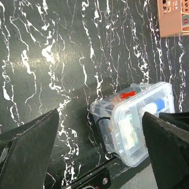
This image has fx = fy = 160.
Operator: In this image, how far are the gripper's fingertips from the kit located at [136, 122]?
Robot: I estimate 25.2cm.
